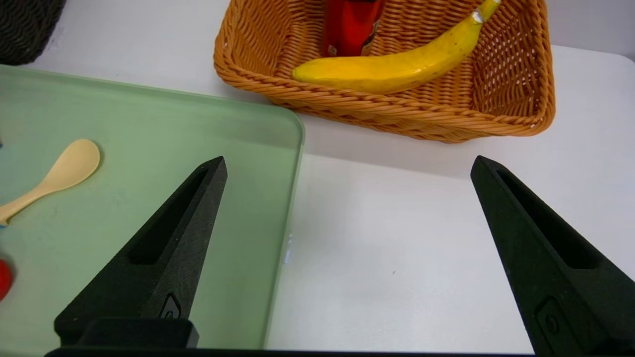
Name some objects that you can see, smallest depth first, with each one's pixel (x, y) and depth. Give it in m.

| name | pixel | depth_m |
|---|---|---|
| red can | [351, 26] | 0.309 |
| beige wooden spoon | [81, 158] | 0.310 |
| brown wicker basket | [505, 87] | 0.318 |
| yellow banana | [391, 73] | 0.329 |
| green tray | [149, 140] | 0.332 |

